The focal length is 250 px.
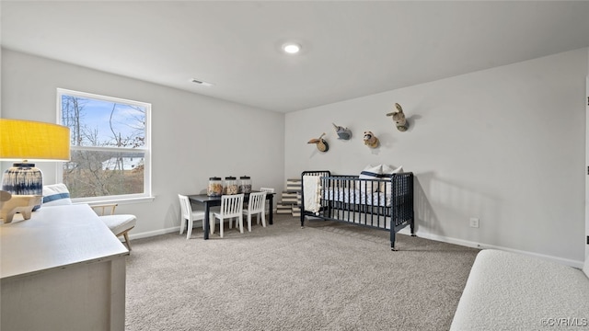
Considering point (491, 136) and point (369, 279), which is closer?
point (369, 279)

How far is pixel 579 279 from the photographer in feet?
3.82

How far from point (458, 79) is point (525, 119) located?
2.80 ft

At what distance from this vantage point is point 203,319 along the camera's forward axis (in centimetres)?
163

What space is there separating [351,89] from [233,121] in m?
2.13

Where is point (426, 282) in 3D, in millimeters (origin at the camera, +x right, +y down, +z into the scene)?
(1134, 1008, 2127)

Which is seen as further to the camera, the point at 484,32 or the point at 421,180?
the point at 421,180

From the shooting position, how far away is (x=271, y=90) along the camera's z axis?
3793 millimetres

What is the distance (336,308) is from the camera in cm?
176

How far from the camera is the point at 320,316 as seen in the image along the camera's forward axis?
5.46ft

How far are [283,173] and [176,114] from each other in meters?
2.47

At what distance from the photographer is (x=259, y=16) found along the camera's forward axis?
1.92 metres

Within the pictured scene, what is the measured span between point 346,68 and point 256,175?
2.74m

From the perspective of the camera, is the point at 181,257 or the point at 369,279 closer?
the point at 369,279

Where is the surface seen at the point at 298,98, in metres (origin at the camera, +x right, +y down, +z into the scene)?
(0.07, -1.15, 4.27)

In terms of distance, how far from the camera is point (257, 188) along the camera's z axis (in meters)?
4.89

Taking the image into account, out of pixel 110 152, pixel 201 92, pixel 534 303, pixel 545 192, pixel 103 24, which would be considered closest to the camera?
pixel 534 303

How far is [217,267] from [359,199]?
2018mm

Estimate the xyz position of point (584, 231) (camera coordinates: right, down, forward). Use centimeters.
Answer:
(283, 64, 241)

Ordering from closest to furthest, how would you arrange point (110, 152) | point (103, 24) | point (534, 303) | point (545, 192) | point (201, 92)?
point (534, 303) < point (103, 24) < point (545, 192) < point (110, 152) < point (201, 92)

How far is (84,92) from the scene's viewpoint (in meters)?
2.97

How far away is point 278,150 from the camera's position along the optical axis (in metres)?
5.31

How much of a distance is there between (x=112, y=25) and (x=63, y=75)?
1.37 m
